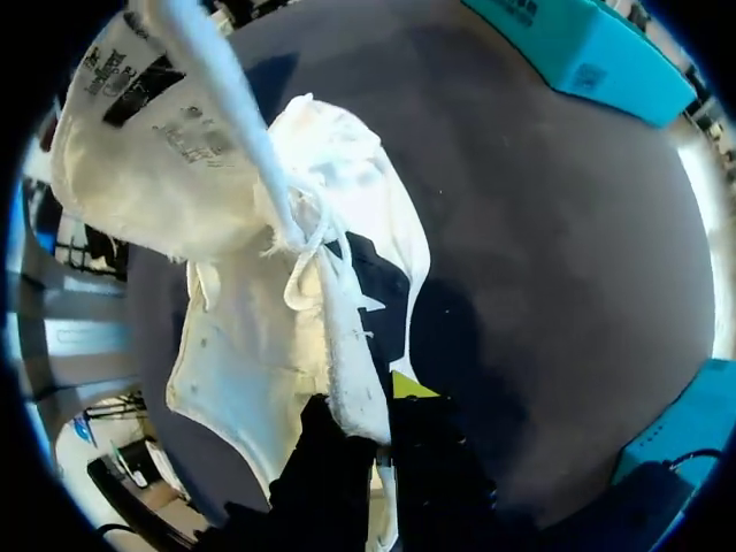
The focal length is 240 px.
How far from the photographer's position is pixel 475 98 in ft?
0.55

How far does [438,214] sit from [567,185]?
0.12 metres

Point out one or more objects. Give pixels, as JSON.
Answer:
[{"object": "tongue", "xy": [127, 139]}]

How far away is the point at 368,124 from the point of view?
178mm

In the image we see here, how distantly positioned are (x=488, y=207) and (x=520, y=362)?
114mm

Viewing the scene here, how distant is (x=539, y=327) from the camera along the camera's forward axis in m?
0.15

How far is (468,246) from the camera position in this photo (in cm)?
15.9

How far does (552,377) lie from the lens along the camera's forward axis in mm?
140

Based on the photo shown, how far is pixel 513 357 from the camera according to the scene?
5.81 inches

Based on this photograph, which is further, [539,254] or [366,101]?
[366,101]

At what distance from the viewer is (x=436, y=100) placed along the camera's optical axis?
0.563ft

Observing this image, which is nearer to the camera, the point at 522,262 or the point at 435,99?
the point at 522,262

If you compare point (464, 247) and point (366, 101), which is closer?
point (464, 247)

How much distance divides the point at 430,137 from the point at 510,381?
197 millimetres

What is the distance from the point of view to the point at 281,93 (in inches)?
7.88

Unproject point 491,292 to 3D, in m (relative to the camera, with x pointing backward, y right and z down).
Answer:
(-0.154, 0.073, 0.007)

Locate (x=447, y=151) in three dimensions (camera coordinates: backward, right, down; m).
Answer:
(-0.166, 0.050, -0.103)

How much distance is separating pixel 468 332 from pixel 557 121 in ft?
0.74
